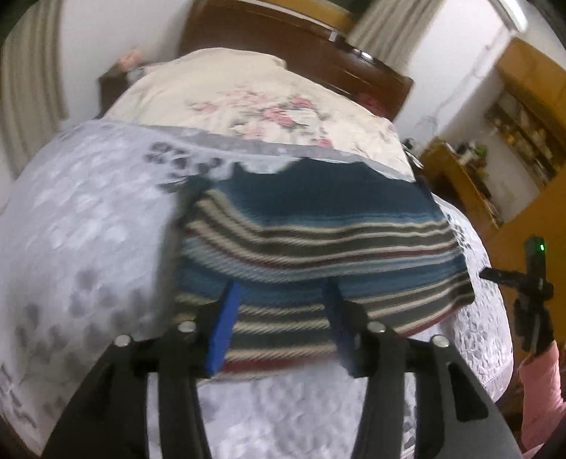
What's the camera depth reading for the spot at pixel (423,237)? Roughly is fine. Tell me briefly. 30 cm.
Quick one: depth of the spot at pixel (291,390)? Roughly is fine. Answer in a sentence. That's 18 cm.
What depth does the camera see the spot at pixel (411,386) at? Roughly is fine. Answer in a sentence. The depth is 19 cm.
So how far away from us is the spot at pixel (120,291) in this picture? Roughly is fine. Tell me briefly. 16 cm from the camera.
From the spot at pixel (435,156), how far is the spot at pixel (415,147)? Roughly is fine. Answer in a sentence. They're about 25 cm apart.
